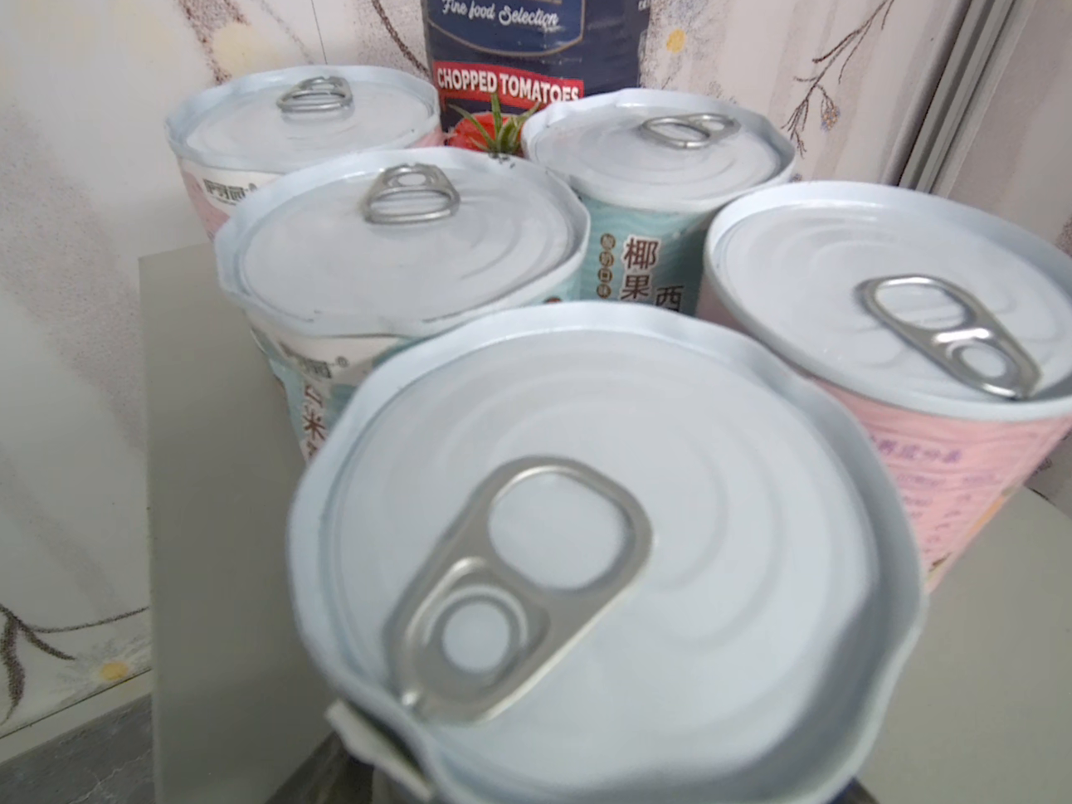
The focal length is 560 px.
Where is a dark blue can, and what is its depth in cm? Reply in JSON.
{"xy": [538, 10], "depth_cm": 16.2}
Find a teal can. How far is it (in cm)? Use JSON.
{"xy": [655, 155], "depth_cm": 15.0}
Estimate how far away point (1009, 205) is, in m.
0.580
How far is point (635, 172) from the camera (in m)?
0.142
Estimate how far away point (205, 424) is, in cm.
16.2
